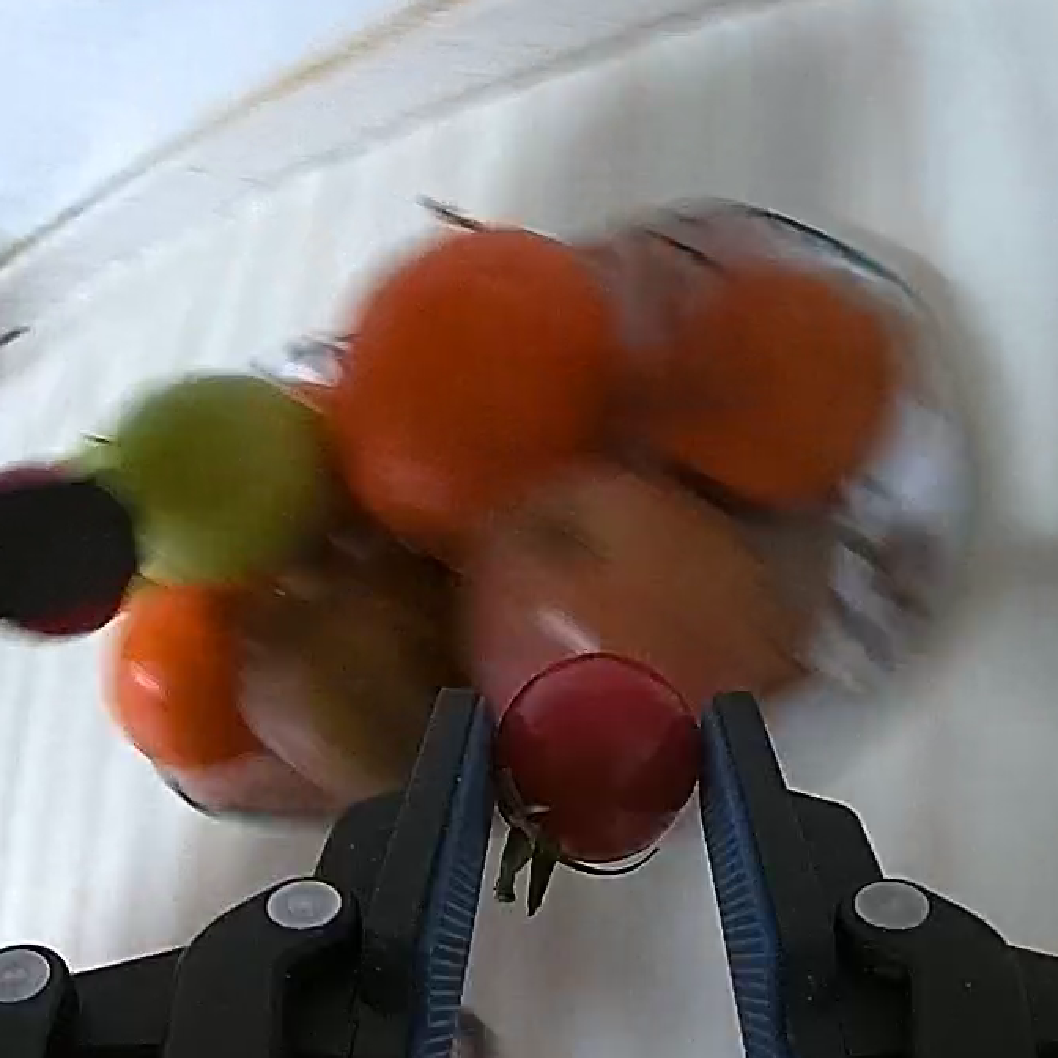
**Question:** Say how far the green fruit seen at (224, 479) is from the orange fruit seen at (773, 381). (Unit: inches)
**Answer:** 4.6

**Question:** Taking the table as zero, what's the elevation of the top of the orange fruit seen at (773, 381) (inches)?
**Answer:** 2.3

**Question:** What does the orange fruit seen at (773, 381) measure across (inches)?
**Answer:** 1.9

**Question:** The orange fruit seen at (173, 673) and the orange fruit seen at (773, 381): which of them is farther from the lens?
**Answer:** orange fruit seen at (173, 673)

